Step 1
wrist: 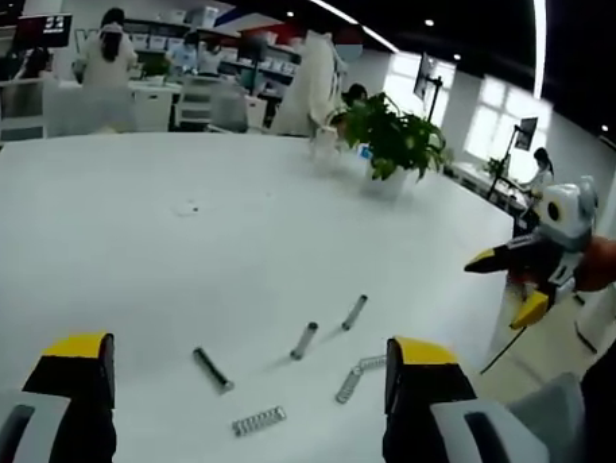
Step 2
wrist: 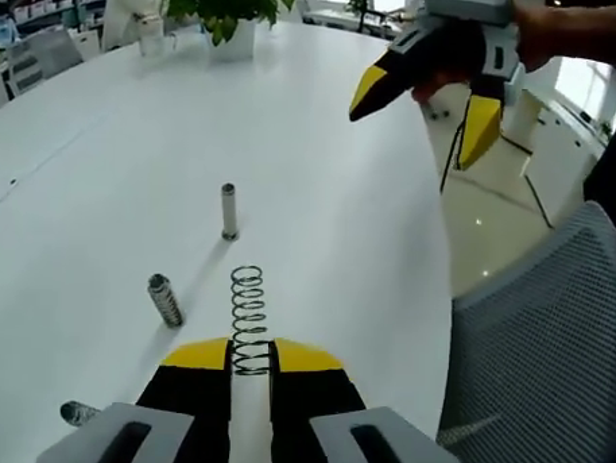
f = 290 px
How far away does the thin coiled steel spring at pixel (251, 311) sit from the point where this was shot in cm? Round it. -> about 21 cm
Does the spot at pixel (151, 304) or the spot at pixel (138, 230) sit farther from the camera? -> the spot at pixel (138, 230)
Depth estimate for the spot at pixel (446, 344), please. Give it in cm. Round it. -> about 22 cm
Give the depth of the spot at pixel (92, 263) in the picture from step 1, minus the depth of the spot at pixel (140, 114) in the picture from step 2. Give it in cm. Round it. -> -9 cm
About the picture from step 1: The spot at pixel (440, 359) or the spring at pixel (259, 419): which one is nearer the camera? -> the spot at pixel (440, 359)
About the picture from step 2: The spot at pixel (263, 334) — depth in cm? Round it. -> about 20 cm
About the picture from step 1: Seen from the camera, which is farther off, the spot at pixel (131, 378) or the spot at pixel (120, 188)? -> the spot at pixel (120, 188)
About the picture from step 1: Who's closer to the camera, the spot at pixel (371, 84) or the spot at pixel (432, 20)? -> the spot at pixel (432, 20)
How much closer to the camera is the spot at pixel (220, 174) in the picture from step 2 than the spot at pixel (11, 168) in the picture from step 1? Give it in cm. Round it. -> 9 cm
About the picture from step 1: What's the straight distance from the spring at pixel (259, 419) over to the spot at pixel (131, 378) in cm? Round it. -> about 14 cm
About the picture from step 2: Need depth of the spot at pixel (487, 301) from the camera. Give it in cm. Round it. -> about 22 cm
